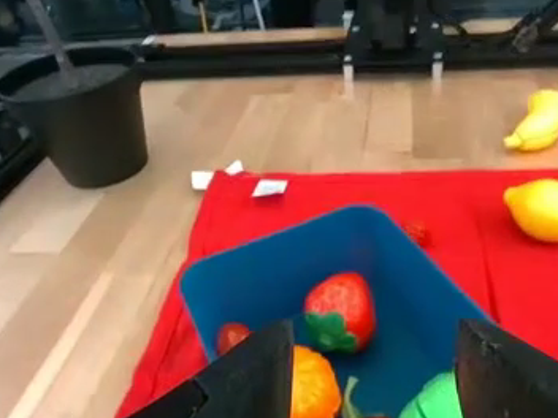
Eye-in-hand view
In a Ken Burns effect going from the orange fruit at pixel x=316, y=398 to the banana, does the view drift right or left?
right
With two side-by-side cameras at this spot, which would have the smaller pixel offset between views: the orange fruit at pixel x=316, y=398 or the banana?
the banana
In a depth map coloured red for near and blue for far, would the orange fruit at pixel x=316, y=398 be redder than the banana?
yes
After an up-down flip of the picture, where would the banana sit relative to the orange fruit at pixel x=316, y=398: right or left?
right
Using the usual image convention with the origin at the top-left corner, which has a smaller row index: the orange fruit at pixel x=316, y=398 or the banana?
the banana
